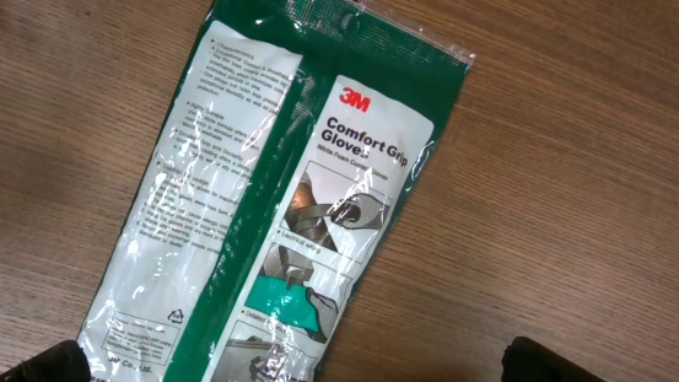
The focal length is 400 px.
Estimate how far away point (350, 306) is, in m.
0.233
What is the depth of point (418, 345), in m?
0.240
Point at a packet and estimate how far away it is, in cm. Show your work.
Location: (318, 90)
Edge pixels: (140, 185), (360, 279)
Apparent span = √((360 − 140)² + (279 − 185)²) = 239 px
Actual span ≈ 12.7 cm
Depth = focal length × actual span ÷ apparent span = 400 × 12.7 ÷ 239 = 21.3 cm
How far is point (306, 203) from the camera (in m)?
0.211
